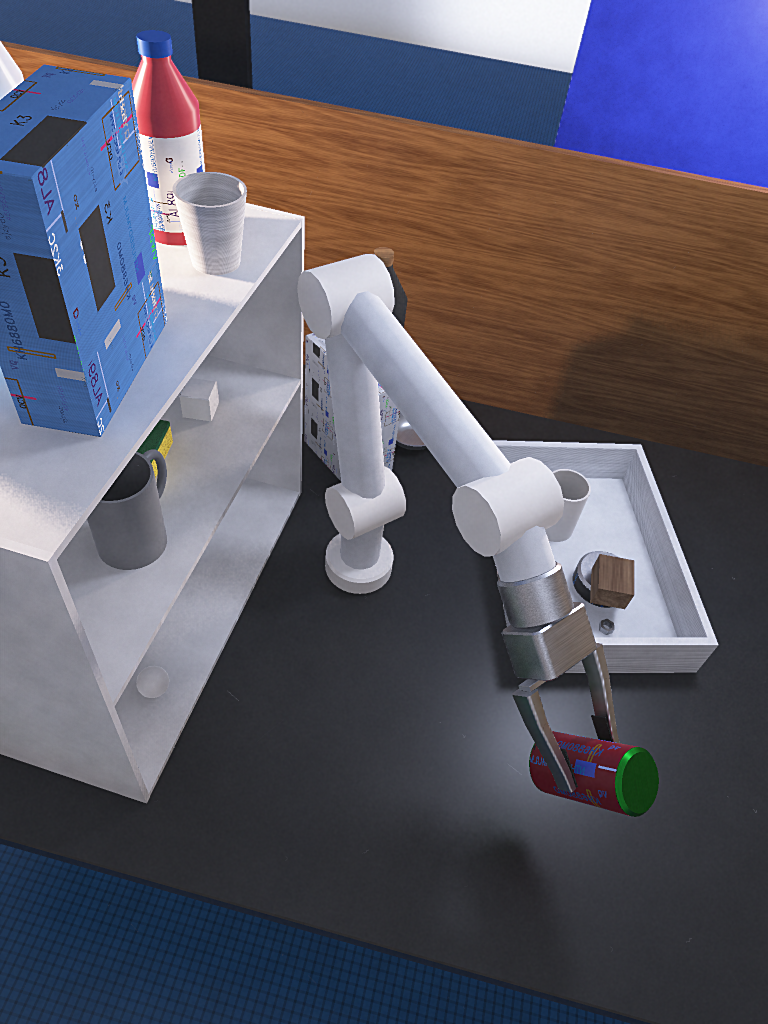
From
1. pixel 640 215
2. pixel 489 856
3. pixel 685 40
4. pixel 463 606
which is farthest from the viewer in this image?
pixel 685 40

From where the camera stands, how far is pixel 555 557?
1.179m

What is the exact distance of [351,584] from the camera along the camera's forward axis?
1.085 metres

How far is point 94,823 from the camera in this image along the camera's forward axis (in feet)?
2.848

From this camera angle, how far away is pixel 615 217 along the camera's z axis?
1309 millimetres

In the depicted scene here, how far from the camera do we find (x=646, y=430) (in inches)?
63.97

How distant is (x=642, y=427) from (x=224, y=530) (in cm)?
94.5

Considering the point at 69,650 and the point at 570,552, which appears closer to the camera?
the point at 69,650

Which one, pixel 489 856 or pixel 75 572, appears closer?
pixel 75 572

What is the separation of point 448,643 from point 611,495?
0.418m

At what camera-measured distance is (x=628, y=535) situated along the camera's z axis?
1222 millimetres

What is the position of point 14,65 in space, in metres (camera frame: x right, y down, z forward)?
(-0.292, -0.353, 0.601)

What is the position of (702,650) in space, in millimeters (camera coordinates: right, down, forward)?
(428, 186, 1022)

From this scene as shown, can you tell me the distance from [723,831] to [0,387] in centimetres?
93.2

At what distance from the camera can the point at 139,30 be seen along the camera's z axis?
4.532 meters

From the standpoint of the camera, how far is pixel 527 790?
938mm

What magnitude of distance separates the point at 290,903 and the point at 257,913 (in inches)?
1.49
